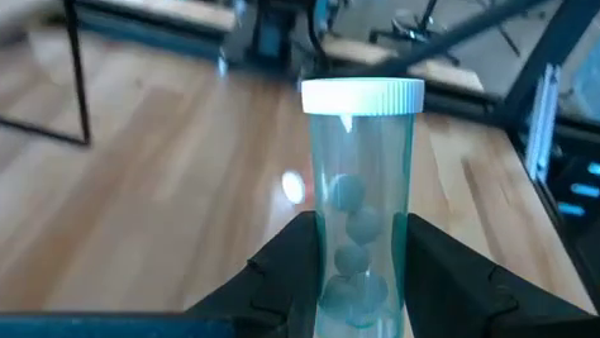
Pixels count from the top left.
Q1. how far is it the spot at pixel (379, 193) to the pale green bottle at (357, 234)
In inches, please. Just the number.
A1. 0.4

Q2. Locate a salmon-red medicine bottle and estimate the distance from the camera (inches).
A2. salmon-red medicine bottle not visible

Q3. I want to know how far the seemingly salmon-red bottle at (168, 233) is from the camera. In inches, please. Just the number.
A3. not in view

